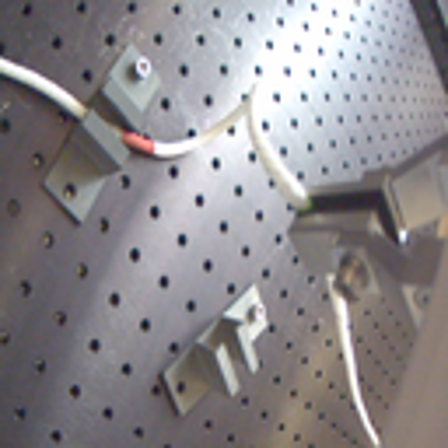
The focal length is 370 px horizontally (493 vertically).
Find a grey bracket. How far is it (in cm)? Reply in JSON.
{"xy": [208, 365], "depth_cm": 23.9}
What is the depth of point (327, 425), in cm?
33.8
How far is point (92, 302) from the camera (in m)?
0.209
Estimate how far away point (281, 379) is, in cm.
30.1
